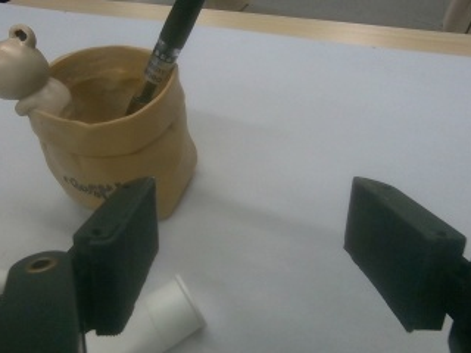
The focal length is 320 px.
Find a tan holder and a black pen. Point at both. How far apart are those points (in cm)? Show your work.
Tan holder: pixel (106, 149), depth: about 14.3 cm
Black pen: pixel (183, 16), depth: about 14.4 cm
Difference in the image plane: about 6.9 cm
Depth difference = 14.4 - 14.3 = 0.1 cm
Distance = sqrt(difference in the image plane^2 + depth difference^2) = sqrt(6.9^2 + 0.1^2) = 6.9 cm
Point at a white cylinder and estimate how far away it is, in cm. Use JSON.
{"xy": [167, 318], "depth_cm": 13.9}
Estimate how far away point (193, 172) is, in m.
0.217
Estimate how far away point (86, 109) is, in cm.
19.1
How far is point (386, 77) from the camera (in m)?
0.279
